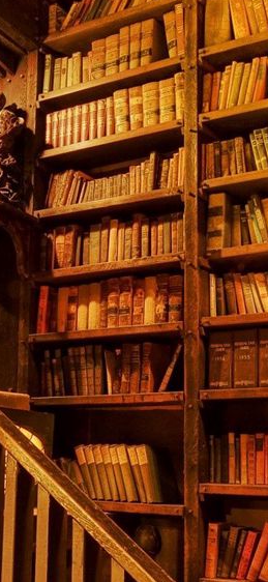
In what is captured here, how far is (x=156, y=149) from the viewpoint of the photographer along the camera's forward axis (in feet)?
11.8

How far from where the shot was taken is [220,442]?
3016 mm

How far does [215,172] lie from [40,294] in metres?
1.01

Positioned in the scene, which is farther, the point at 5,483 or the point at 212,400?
the point at 212,400

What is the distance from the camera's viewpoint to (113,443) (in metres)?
3.45

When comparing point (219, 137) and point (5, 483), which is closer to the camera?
point (5, 483)

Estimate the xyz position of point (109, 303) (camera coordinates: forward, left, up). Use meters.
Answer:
(3.38, 0.11, -0.06)

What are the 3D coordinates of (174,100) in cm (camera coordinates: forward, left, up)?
(335, -18, 83)

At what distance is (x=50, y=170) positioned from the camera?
382 cm

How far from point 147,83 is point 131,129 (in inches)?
9.6

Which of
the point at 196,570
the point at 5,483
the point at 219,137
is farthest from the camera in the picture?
the point at 219,137

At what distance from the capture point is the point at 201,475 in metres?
2.97

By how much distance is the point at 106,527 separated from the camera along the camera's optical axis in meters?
1.70

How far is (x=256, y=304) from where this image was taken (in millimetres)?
3033

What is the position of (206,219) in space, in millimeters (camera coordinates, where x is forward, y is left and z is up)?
(3222, -310, 305)

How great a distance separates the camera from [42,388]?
3.50m

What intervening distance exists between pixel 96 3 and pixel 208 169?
1.15m

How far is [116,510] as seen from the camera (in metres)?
3.13

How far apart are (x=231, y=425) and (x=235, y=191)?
1.02 m

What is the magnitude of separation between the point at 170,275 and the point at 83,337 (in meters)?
0.48

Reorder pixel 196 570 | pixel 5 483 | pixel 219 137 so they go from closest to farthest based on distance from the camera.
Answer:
pixel 5 483 < pixel 196 570 < pixel 219 137

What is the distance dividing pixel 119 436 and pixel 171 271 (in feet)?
2.77

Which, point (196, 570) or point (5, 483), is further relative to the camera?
point (196, 570)
